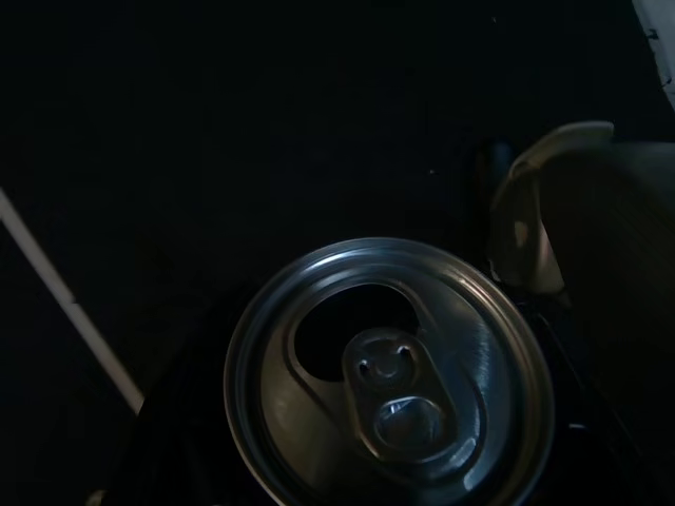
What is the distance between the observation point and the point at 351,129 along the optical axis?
0.594m

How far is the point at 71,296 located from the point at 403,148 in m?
0.537

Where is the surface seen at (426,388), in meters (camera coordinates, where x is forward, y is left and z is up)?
(0.067, -0.014, -0.021)

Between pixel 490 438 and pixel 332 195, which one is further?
pixel 332 195

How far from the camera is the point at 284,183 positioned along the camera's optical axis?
610 millimetres

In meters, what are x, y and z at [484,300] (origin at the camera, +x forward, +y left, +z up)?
(0.075, -0.026, -0.008)

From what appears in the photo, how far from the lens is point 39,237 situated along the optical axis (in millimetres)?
677

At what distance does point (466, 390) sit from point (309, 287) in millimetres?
33

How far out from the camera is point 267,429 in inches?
2.66

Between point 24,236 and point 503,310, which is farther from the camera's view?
point 24,236

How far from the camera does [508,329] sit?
0.072 metres

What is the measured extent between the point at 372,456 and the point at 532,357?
3.1 cm

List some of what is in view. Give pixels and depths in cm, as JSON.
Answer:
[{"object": "drink can", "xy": [389, 373], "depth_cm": 6.8}]

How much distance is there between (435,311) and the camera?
0.076 meters

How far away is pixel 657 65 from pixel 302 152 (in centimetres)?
50.4

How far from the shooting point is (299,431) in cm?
6.7

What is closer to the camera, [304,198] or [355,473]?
[355,473]

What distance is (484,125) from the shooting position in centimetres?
58.3
